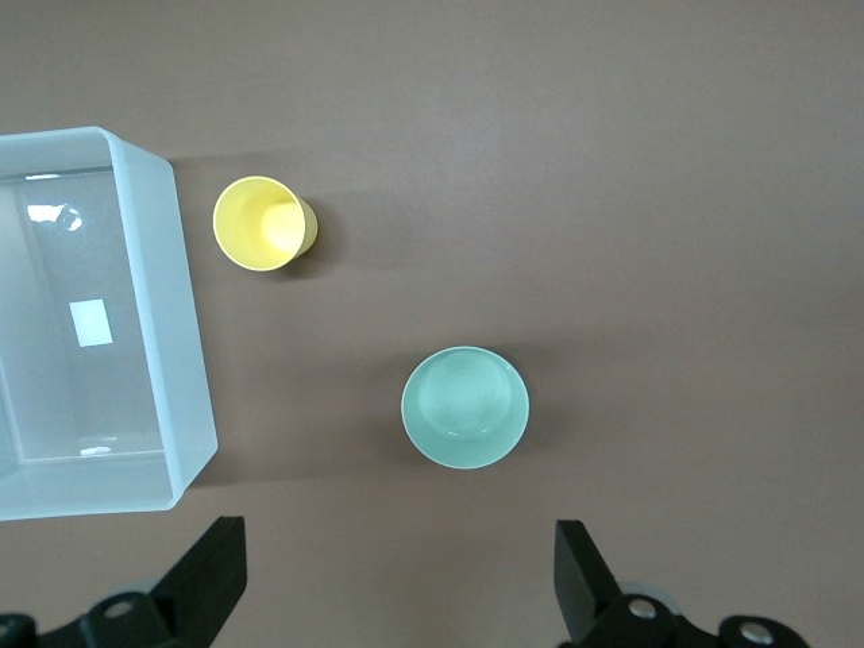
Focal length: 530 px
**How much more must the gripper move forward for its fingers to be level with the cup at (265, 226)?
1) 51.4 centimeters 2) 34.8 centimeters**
2)

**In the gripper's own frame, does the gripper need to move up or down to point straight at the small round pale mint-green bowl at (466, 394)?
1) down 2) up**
1)

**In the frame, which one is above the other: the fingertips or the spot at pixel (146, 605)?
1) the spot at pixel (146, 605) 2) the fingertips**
2)

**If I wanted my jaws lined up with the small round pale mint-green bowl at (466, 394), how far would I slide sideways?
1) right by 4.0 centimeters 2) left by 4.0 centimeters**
1)

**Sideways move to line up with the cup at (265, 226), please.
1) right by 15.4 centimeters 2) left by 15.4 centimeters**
2)

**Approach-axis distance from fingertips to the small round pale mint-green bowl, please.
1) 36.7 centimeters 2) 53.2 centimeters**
1)

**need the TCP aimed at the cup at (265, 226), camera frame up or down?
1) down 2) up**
2)

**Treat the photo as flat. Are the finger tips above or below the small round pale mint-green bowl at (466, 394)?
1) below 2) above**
1)

